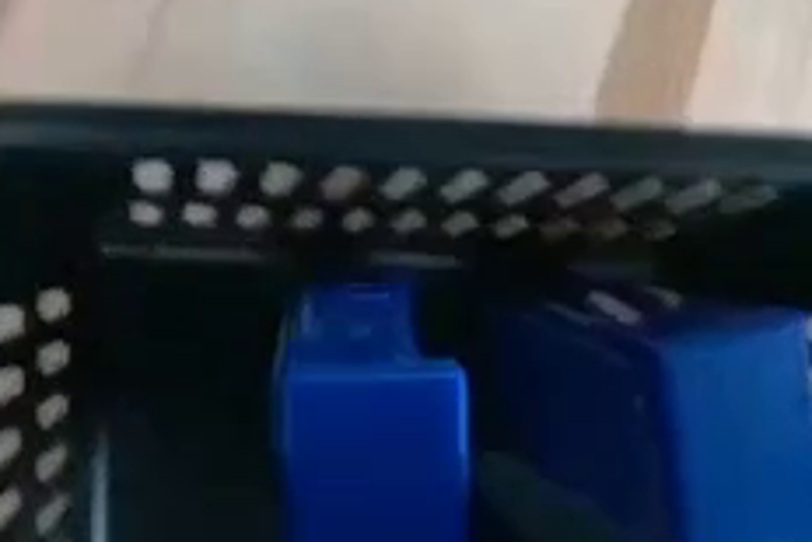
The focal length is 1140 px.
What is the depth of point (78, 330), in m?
0.150
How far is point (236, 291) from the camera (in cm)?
16.0
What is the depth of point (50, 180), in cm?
11.4
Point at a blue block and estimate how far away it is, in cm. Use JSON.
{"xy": [372, 400], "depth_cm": 9.4}
